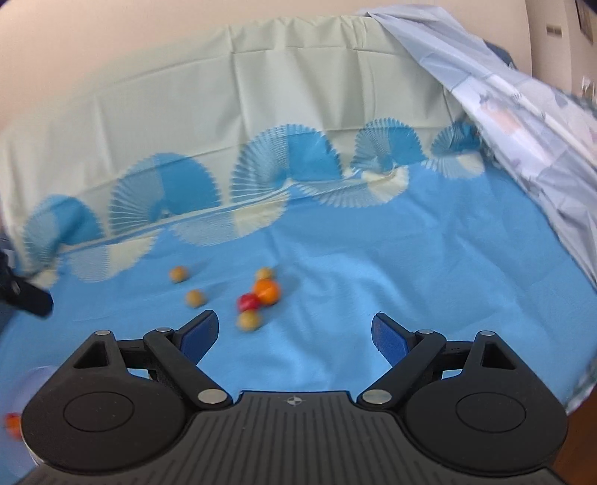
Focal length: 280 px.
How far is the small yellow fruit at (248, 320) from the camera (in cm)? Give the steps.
Real size ~ 3.1 cm
Opposite edges: (237, 320), (261, 320)
Size in pixels = 261 - 237 = 24 px
Depth = focal length * real size / size in pixels = 280 * 3.1 / 24 = 36.2 cm
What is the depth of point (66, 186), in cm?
47.1
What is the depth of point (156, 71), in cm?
46.0
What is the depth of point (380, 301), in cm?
35.2
